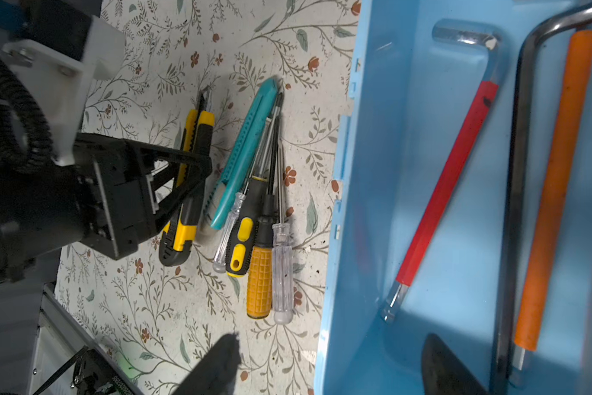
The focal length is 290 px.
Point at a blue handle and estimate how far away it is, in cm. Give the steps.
Location: (265, 97)
Opposite edges: (212, 227), (274, 79)
Size in the image = √((274 - 212)² + (227 - 79)²) = 160 px
Actual size ≈ 14.2 cm
Depth = focal length · actual size / size in the image = 290 · 14.2 / 160 = 25.7 cm
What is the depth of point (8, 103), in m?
0.16
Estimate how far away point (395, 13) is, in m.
0.17
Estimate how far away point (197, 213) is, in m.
0.28
